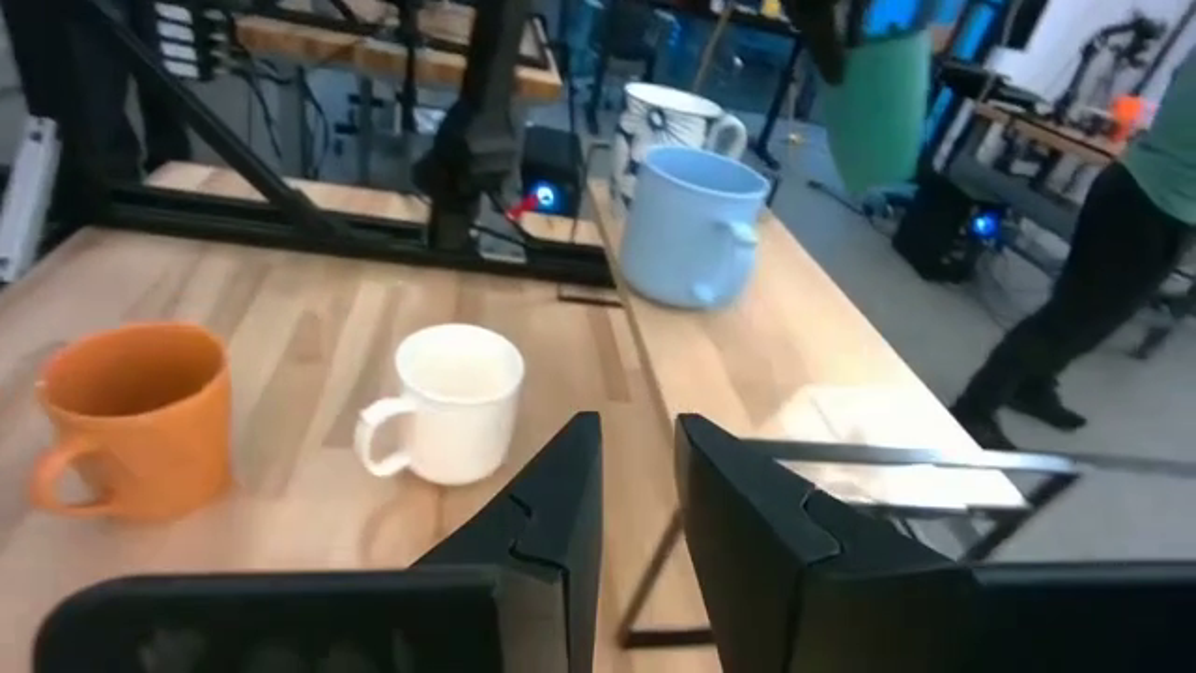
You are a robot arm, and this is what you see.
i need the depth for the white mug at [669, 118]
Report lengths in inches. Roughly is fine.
18 in from the camera.
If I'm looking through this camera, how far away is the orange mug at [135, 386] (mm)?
About 369 mm.
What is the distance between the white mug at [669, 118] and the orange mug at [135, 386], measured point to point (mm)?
Roughly 400 mm.
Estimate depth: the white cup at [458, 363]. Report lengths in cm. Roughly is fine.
46 cm.
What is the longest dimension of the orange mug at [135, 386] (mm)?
113 mm, roughly.
